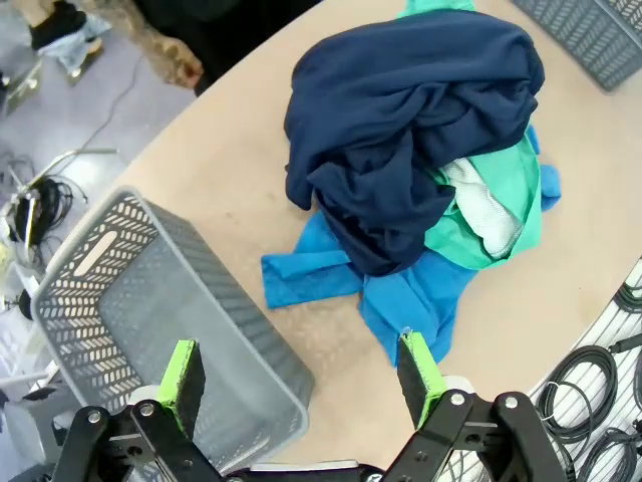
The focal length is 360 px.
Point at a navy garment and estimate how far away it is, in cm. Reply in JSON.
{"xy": [399, 97], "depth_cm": 27.2}
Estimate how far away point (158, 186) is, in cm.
46.5
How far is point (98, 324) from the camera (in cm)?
43.6
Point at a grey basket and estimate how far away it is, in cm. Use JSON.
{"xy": [114, 305], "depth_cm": 45.3}
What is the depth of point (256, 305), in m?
0.43
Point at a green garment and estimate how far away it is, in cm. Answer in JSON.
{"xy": [509, 171], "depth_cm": 30.1}
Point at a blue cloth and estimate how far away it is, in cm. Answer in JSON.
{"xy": [415, 298], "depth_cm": 35.9}
